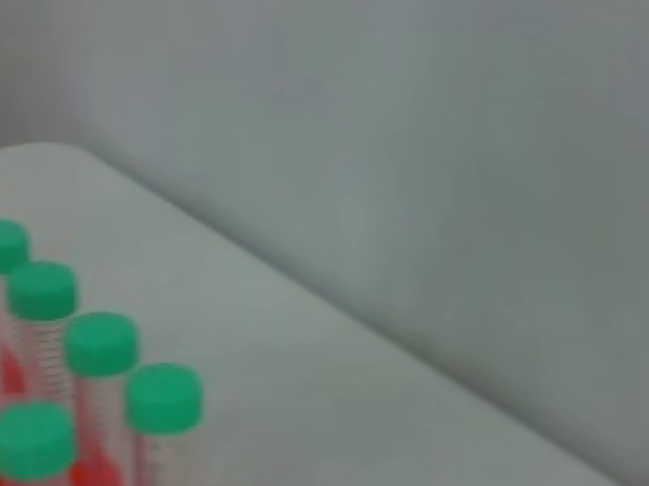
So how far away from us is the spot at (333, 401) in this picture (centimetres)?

57.1 centimetres

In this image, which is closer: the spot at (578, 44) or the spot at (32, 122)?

The spot at (578, 44)

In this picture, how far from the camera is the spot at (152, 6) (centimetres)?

72.9 centimetres

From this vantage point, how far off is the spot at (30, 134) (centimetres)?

90.4 centimetres

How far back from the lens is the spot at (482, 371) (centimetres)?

58.0 centimetres

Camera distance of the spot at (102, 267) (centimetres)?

68.7 centimetres

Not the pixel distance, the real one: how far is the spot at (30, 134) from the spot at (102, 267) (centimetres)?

25.2 centimetres

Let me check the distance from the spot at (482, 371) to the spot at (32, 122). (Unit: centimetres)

45.1 centimetres

